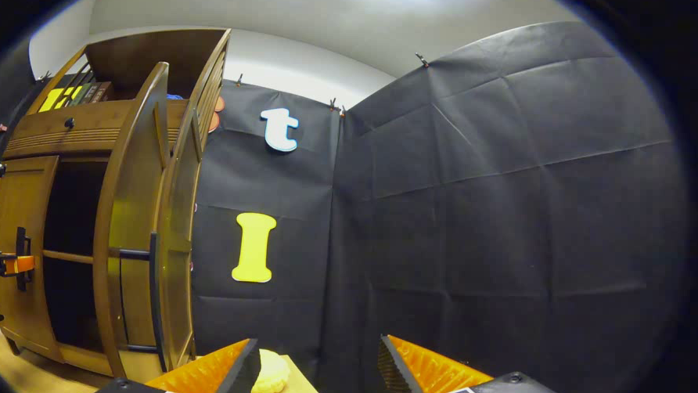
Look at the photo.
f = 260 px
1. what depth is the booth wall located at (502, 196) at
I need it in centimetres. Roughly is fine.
around 59 centimeters
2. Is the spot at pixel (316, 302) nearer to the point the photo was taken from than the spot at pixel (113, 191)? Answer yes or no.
no
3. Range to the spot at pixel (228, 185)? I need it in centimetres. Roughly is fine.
around 98 centimeters
